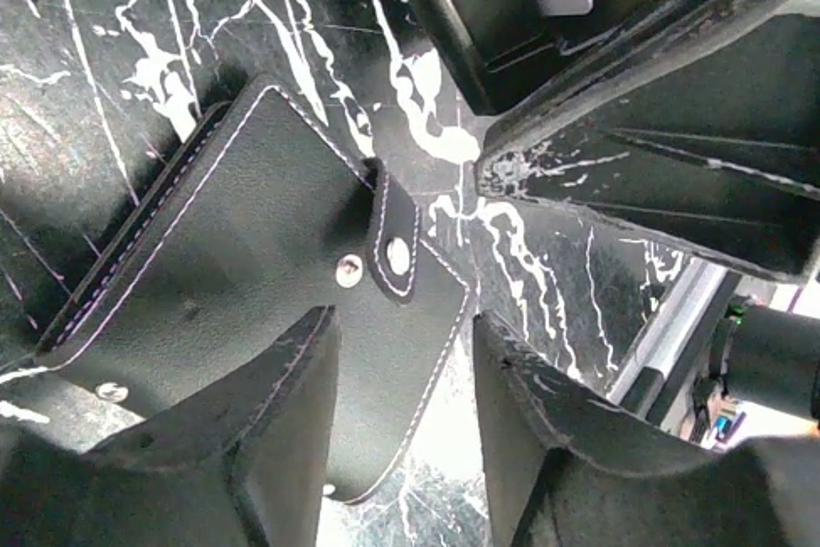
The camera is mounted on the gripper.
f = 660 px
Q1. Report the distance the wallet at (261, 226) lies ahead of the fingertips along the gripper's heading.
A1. 2.1 cm

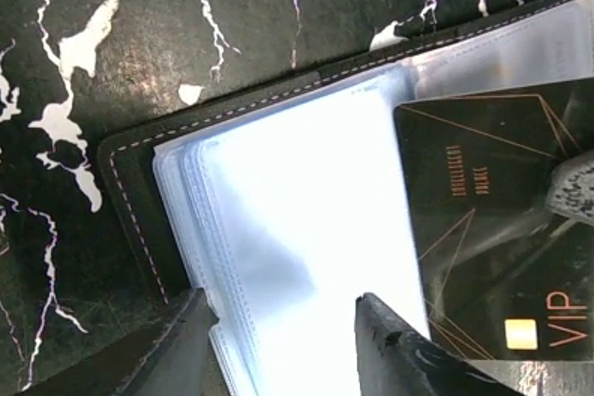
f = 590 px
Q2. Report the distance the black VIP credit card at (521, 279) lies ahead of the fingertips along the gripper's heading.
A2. 1.4 cm

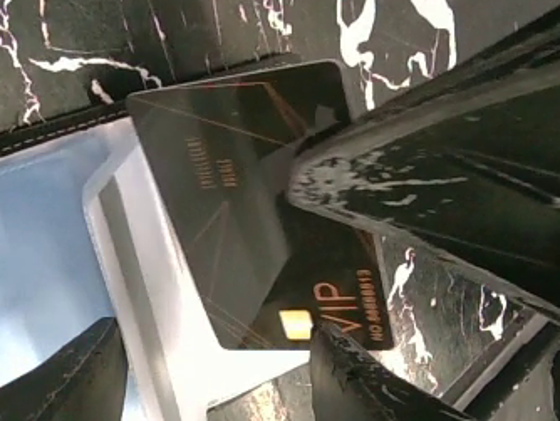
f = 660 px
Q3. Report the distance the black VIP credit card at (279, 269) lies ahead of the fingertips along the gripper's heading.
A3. 2.7 cm

